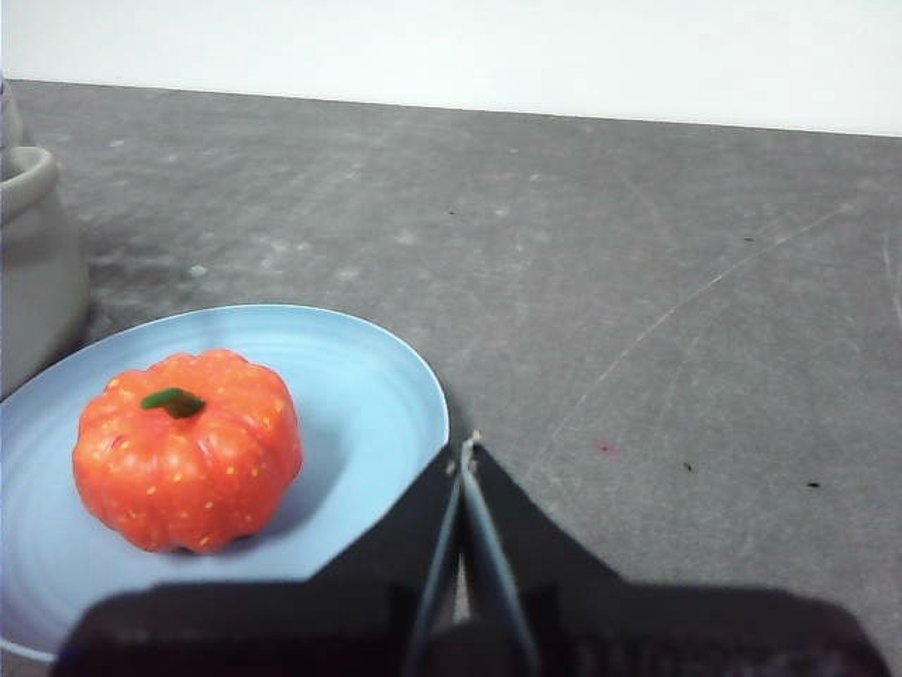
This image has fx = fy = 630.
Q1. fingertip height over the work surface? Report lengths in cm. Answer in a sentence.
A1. The fingertips are 11.5 cm off the work surface.

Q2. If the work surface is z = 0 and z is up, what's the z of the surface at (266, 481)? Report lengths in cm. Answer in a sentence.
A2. Relative to the work surface, the height of the surface at (266, 481) is 3.5 cm.

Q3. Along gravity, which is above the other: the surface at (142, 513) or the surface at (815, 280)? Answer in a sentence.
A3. Of the surface at (142, 513) and the surface at (815, 280), the surface at (142, 513) is higher.

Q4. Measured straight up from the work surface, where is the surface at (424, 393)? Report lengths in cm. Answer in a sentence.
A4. The surface at (424, 393) is 1.6 cm above the work surface.

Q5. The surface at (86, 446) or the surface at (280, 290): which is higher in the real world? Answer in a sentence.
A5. Of the surface at (86, 446) and the surface at (280, 290), the surface at (86, 446) is higher.

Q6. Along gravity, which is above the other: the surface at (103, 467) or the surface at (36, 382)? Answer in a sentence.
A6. Of the surface at (103, 467) and the surface at (36, 382), the surface at (103, 467) is higher.

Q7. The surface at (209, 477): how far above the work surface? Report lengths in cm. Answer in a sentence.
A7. The surface at (209, 477) is 4.8 cm above the work surface.

